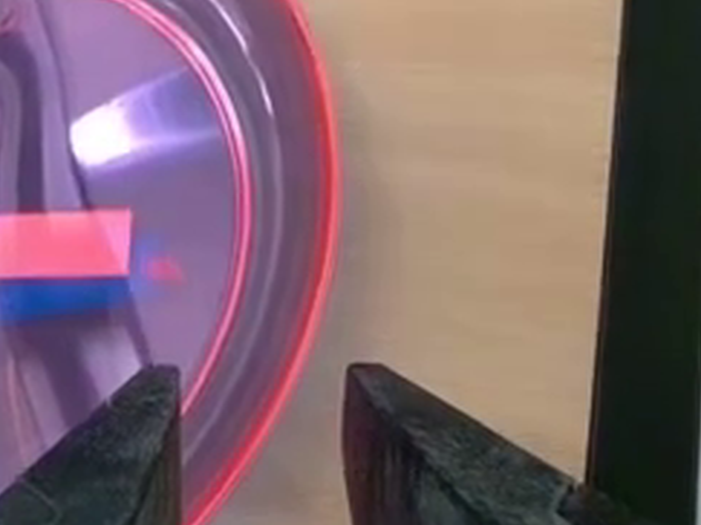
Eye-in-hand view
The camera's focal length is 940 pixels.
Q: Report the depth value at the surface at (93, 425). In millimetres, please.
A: approximately 85 mm
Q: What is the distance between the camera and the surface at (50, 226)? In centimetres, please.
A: approximately 15.9 cm
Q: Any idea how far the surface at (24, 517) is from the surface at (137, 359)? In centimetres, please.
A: approximately 8.4 cm
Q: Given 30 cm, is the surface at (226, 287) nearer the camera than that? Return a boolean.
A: true
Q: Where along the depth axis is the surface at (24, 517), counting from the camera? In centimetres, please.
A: approximately 6.6 cm
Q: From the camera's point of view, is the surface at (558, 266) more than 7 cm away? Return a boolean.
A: true
